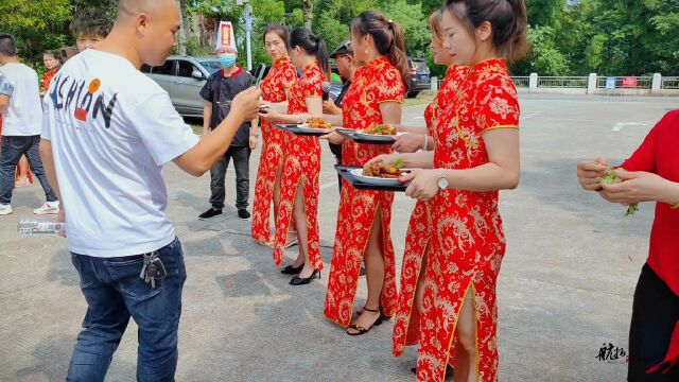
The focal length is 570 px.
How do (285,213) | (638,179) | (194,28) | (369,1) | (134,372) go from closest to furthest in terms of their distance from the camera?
(638,179)
(134,372)
(285,213)
(194,28)
(369,1)

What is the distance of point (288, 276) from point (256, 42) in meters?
29.1

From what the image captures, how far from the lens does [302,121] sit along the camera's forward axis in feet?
14.1

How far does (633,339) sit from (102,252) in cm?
197

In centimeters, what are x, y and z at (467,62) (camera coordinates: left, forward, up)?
(-51, 224, 51)

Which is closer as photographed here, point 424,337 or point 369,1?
point 424,337

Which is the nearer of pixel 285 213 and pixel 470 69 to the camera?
pixel 470 69

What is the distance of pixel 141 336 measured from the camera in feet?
7.07

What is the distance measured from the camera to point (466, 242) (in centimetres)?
226

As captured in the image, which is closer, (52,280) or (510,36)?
(510,36)

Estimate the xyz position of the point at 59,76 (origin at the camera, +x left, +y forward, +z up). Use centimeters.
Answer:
(104, 211, 42)

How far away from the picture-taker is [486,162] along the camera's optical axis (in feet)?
7.19

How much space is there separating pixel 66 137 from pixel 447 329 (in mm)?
1658

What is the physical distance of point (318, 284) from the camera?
4.55m

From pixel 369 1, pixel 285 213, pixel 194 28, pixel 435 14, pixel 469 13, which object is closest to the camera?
pixel 469 13

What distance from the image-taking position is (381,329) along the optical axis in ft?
12.4

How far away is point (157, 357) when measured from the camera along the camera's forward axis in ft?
7.11

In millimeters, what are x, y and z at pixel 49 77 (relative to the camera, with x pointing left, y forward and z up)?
(4264, 8305, 1660)

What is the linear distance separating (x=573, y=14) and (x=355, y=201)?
50.0 m

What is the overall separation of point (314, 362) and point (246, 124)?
13.2 feet

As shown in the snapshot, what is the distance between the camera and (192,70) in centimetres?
1489

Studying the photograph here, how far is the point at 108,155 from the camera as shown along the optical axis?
1.98 meters

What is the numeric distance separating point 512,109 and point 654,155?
0.52 metres
